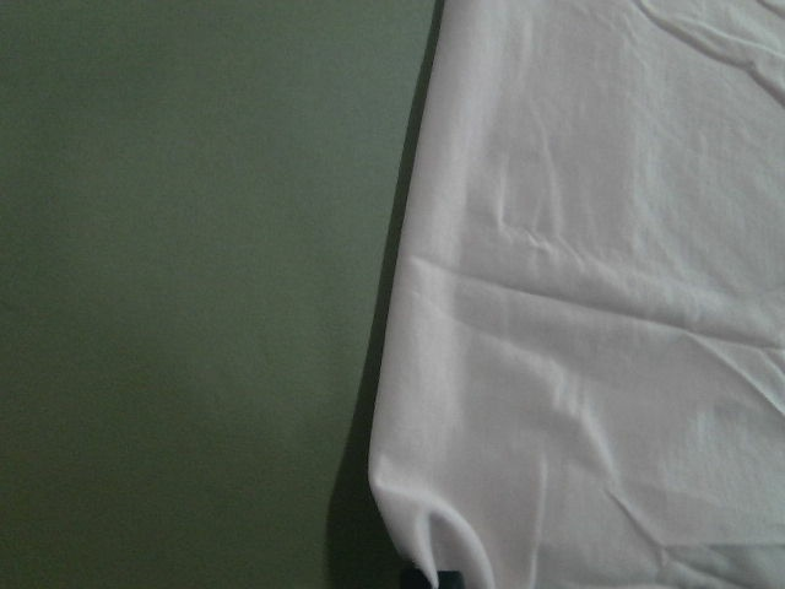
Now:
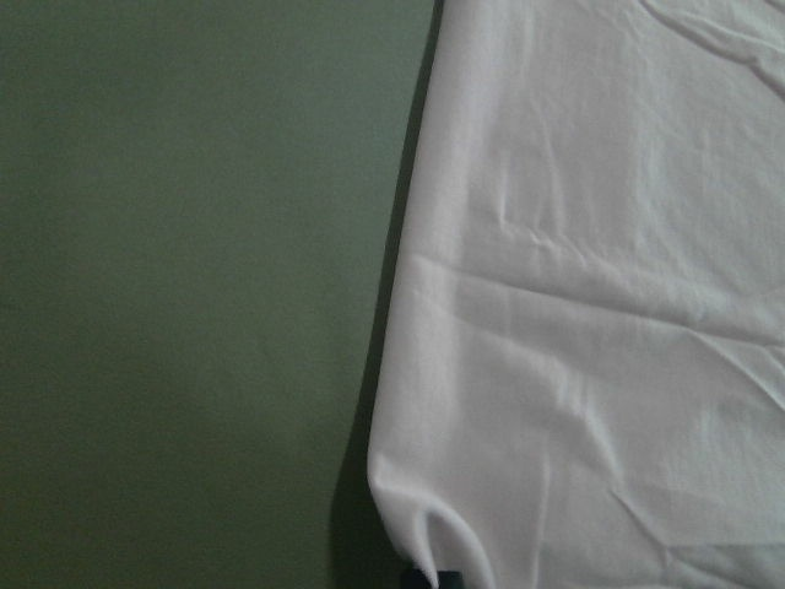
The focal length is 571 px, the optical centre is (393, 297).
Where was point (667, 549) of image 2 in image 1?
[664, 548]
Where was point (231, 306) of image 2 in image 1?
[231, 307]
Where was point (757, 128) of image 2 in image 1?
[754, 131]
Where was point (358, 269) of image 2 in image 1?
[358, 271]
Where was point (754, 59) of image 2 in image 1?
[752, 63]
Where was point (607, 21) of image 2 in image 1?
[605, 25]
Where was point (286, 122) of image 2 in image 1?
[286, 125]
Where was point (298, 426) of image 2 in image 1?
[298, 426]
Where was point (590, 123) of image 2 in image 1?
[588, 126]
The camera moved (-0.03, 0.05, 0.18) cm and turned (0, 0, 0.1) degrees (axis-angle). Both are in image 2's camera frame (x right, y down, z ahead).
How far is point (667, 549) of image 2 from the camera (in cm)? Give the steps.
In image 1: (664, 548)
Lens distortion: small
Without the rotation = (664, 548) rotated by (0, 0, -0.1) degrees = (664, 548)
Disparity in x = 664 - 667 = -3 px, too small to triangulate
Estimated depth ≈ 18.7 cm
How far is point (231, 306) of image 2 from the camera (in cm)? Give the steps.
In image 1: (231, 307)
Lens distortion: small
Without the rotation = (231, 307) rotated by (0, 0, -0.1) degrees = (231, 307)
Disparity in y = 307 - 306 = 1 px, too small to triangulate
Estimated depth ≈ 16.6 cm
